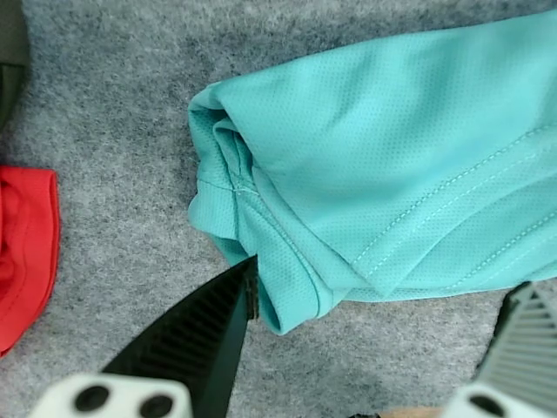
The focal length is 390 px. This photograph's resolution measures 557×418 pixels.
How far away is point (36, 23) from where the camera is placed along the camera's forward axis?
0.473 ft

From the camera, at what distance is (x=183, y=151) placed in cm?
16.2

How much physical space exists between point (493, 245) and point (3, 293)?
0.699 ft

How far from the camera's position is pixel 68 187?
17.0cm

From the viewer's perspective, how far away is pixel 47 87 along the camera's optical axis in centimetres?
15.3

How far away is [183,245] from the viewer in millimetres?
179

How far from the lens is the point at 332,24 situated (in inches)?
5.58

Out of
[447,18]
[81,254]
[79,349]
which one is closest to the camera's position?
[447,18]

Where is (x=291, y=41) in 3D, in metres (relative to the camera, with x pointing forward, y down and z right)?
(0.144, -0.062, 0.005)

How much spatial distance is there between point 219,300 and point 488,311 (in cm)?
14.6

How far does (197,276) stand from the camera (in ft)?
0.611

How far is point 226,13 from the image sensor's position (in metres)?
0.141

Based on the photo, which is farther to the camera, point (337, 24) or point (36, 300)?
point (36, 300)

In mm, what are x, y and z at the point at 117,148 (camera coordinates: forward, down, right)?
(163, -25, -66)

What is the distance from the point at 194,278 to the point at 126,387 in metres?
0.114

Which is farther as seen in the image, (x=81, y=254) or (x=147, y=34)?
(x=81, y=254)

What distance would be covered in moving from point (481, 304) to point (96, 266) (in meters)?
0.184

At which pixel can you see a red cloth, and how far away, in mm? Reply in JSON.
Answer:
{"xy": [22, 252], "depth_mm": 172}
